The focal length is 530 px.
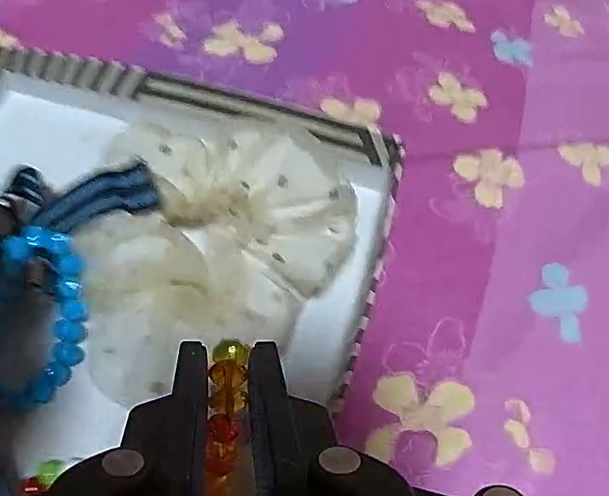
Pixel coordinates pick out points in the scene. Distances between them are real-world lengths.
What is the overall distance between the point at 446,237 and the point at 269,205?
0.09m

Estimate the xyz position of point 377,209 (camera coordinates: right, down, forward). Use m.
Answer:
(0.034, -0.017, 0.239)

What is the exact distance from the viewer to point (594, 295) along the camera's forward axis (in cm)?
24.2

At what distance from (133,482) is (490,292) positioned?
201mm

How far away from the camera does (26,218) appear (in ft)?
0.66

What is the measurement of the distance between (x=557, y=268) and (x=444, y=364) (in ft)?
0.28

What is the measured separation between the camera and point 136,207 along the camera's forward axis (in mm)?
199

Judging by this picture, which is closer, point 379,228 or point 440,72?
point 379,228

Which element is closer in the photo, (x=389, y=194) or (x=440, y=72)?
(x=389, y=194)

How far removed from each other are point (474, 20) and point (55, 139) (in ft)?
1.00

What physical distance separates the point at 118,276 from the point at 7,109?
15.2 cm

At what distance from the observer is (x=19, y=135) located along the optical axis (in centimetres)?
24.9

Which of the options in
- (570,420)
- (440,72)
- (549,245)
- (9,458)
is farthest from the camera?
(440,72)

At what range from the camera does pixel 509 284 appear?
239 mm

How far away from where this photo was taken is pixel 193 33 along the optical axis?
12.17 inches

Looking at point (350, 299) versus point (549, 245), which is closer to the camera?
point (350, 299)

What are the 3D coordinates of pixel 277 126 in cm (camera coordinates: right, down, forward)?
(-1.1, -5.2, 22.2)

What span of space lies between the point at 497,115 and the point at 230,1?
7.61 inches

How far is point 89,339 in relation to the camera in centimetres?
18.3

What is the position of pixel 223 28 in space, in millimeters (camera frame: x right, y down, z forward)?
(-49, -141, 314)

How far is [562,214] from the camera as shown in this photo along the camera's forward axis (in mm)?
266

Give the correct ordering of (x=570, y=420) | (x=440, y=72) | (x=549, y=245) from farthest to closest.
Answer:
(x=440, y=72)
(x=549, y=245)
(x=570, y=420)

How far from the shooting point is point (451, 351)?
0.22 meters
